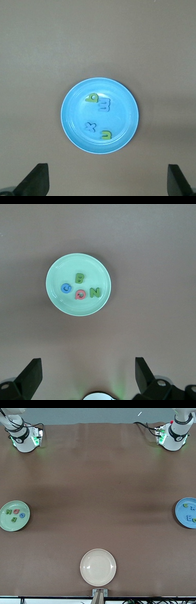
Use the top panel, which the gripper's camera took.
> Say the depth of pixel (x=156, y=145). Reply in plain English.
Roughly 531 millimeters.
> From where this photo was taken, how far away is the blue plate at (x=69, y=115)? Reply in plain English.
Around 544 millimeters.
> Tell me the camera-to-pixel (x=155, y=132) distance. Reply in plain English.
Pixel (x=155, y=132) sits about 528 millimeters away.
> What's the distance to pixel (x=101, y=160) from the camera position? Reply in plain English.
556 millimeters from the camera.
